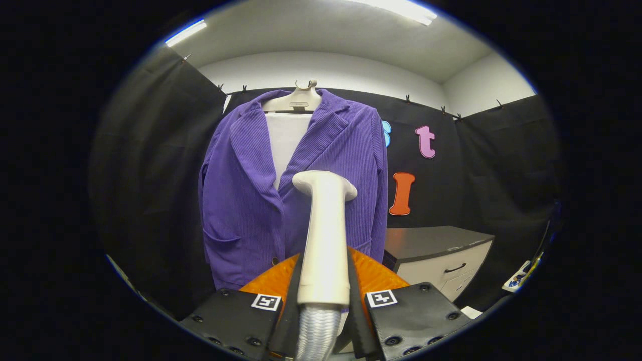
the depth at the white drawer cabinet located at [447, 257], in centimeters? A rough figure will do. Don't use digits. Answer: thirty-four centimetres
